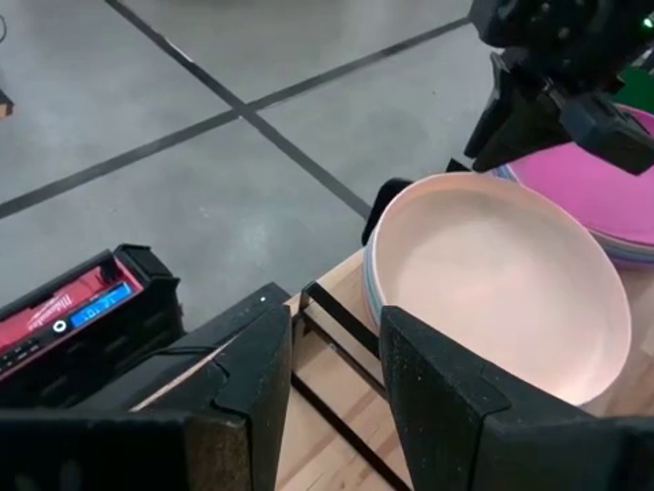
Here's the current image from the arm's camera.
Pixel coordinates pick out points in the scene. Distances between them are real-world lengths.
Estimate the distance that separates the spot at pixel (597,454) and the spot at pixel (170,338). Round it. 125 cm.
Camera-to-spot at pixel (597,454) range? Round it. 4 cm.
Tell me the distance from the camera to the spot at pixel (170,338). Round it. 118 cm.
What distance is the spot at pixel (96,127) from the camera at? Round it. 190 cm.
From where this photo was taken, how far away is the spot at pixel (120,368)? Round it. 108 cm.
distance from camera to the spot at pixel (406,247)? Round it. 33 cm.
How far into the scene is the spot at pixel (126,313), counting from the camera? Round it. 99 cm.
Distance of the spot at pixel (90,293) from the lens? Round it. 96 cm.
